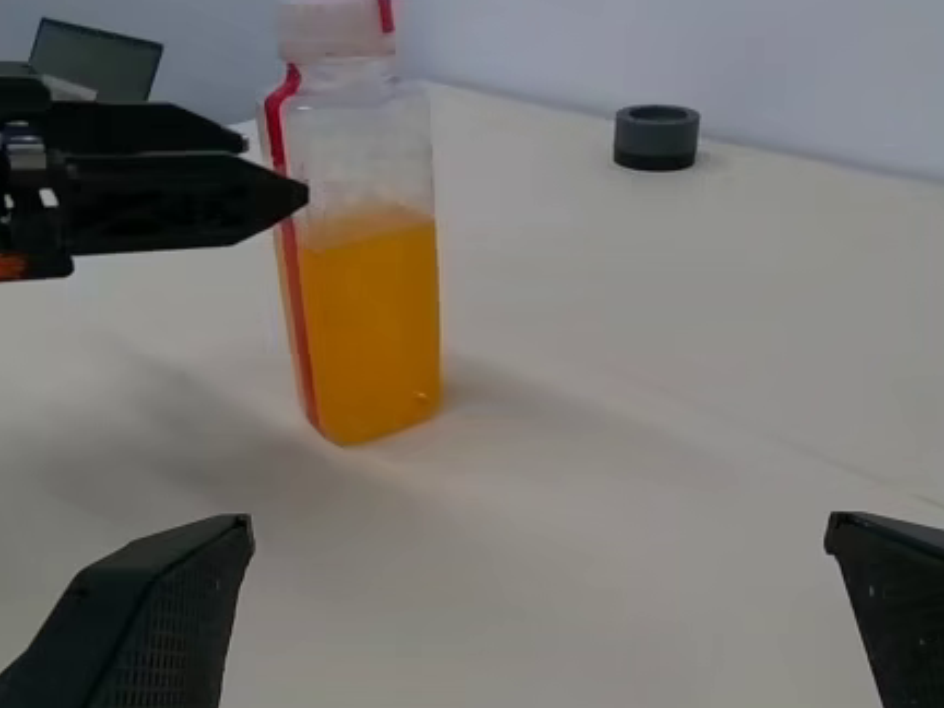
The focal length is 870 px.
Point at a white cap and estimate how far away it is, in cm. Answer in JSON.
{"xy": [317, 22], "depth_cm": 25.8}
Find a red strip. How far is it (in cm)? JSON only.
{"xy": [287, 88], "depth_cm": 26.7}
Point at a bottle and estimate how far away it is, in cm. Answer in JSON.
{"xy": [346, 130], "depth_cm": 27.7}
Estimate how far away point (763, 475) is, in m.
0.320
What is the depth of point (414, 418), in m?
0.354
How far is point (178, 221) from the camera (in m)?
0.269
